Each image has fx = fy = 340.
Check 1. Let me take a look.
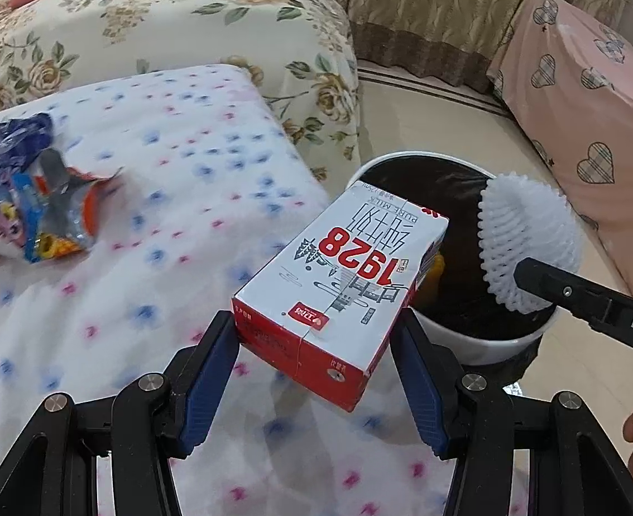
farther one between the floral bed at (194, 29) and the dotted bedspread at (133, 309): The floral bed
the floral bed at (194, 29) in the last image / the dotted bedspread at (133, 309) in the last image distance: 801 millimeters
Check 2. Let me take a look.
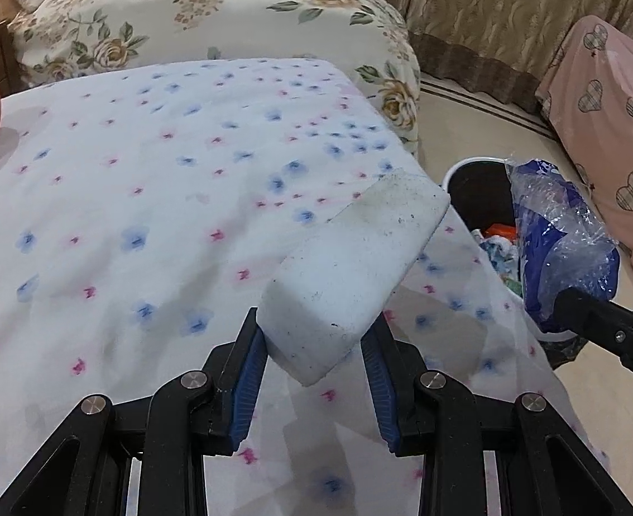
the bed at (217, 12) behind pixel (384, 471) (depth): 590 millimeters
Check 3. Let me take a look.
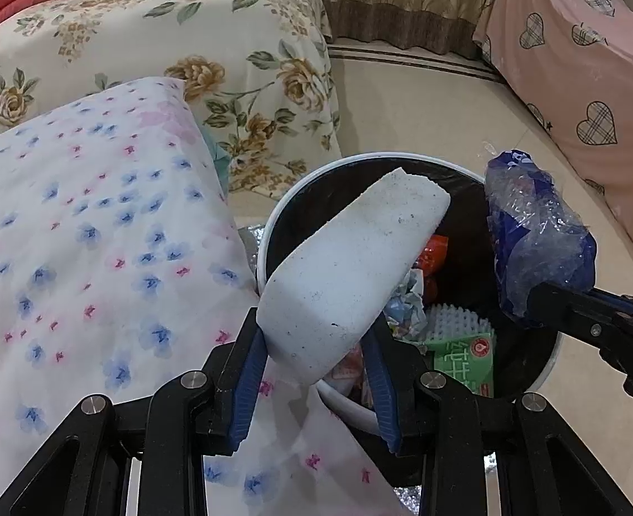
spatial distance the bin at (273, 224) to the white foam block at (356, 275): 122 millimeters
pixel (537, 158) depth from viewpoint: 1133 millimeters
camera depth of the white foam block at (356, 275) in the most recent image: 90 millimeters
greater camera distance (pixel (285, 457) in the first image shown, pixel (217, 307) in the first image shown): Pixel (217, 307) in the first image shown
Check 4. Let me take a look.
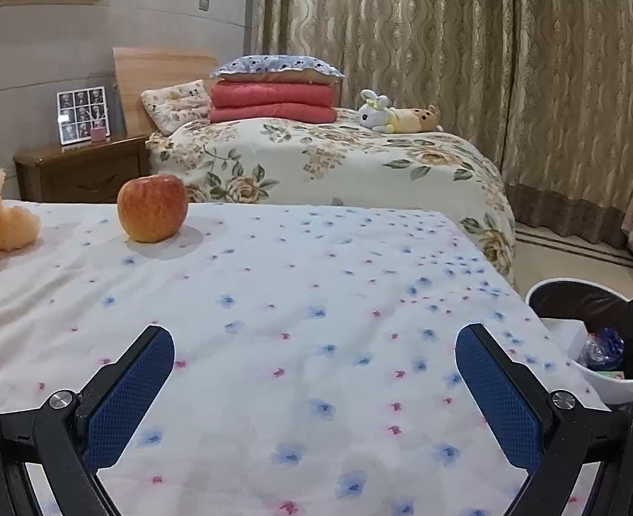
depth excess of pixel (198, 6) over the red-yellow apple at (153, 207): 1298 millimeters
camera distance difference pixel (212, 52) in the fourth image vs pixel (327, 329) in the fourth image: 1652 millimeters
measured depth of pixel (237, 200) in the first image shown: 202 millimeters
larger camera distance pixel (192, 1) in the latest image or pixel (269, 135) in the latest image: Pixel (192, 1) in the latest image
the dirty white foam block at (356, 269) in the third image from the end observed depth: 91 millimeters
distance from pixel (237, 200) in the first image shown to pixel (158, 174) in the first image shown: 61 millimeters
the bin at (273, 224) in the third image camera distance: 204 millimeters
